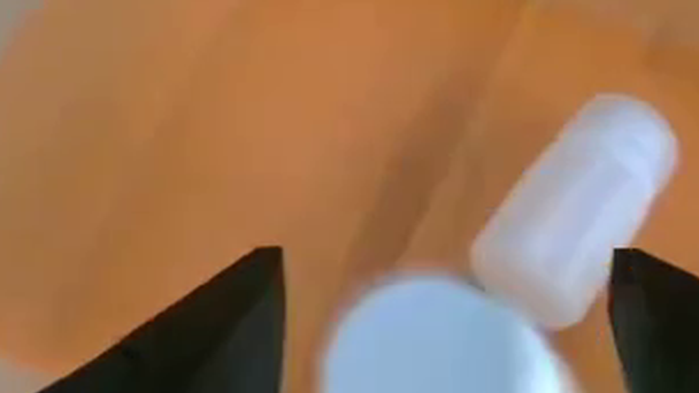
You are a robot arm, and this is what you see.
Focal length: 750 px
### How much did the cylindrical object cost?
I can't tell its price from the photo.

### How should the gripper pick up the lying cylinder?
Close the jaws gently across its narrow sides, near the middle, so that it doesn't roll away.

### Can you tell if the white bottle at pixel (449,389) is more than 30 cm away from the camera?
No

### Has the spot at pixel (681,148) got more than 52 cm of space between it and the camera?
No

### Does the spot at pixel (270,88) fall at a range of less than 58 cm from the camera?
Yes

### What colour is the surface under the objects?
The surface is orange-brown.

